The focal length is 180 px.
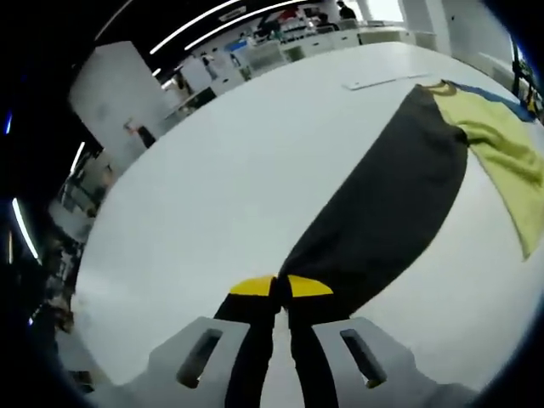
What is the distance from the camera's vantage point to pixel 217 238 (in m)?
0.223

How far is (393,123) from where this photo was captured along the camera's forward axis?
0.220 metres

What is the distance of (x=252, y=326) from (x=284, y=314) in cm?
8.9

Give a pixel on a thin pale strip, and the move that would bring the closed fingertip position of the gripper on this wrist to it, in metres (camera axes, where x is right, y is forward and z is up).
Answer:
(382, 82), offset (0.253, 0.190, 0.334)

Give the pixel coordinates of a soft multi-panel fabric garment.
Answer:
(399, 187)

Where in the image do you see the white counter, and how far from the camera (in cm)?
[238,195], 25.7 cm

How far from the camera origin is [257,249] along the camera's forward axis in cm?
19.0

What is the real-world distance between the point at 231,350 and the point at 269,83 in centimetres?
75.3

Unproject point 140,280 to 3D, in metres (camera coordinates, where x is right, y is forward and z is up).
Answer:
(-0.257, 0.235, -0.148)

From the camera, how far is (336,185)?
20.0 centimetres

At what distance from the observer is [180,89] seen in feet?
5.903

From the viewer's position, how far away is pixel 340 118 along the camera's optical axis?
10.94 inches

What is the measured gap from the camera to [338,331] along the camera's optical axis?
0.180 ft

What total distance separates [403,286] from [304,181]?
16.3cm

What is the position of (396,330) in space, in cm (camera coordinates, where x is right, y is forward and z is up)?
(9.2, 9.0, -10.2)

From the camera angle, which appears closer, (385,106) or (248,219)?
(248,219)

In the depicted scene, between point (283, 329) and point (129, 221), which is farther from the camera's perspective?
point (129, 221)

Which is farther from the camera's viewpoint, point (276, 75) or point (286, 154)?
point (276, 75)

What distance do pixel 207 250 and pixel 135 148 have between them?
144.5 cm

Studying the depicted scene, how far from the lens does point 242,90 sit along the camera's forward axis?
0.694 metres
